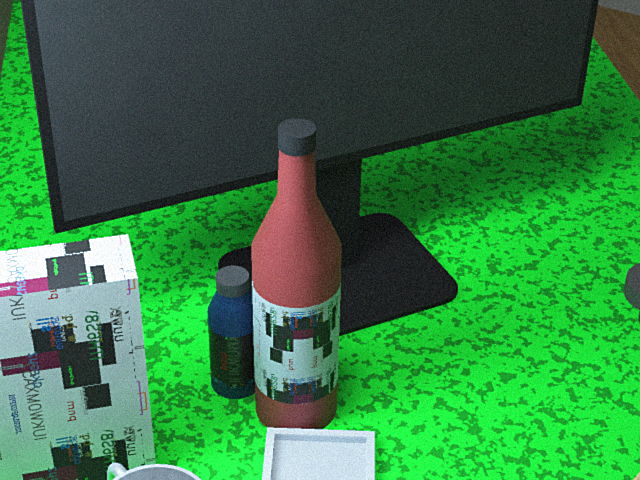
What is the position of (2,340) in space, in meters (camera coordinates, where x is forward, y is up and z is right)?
(0.905, -0.077, -0.243)

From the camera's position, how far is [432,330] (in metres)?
1.194

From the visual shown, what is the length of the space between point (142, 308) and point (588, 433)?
46.2 cm

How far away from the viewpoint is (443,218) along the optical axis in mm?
1355

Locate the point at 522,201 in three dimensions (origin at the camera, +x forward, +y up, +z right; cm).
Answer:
(138.5, 4.5, 23.7)

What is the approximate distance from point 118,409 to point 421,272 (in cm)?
40.6

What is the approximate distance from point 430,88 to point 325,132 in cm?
11.7

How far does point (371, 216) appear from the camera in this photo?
1338mm

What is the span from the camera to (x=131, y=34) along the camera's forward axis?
98.9cm

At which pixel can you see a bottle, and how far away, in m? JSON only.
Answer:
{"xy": [231, 334], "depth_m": 1.062}

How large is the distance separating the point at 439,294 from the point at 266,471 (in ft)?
0.991

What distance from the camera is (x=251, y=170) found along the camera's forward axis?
1.123 metres

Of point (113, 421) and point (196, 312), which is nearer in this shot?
point (113, 421)

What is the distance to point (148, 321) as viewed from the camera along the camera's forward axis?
3.934 ft

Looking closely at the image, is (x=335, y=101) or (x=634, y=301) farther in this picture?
(x=634, y=301)

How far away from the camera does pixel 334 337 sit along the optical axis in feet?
3.375

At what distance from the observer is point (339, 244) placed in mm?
988

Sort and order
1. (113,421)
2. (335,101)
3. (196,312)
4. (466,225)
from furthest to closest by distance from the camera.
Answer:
1. (466,225)
2. (196,312)
3. (335,101)
4. (113,421)
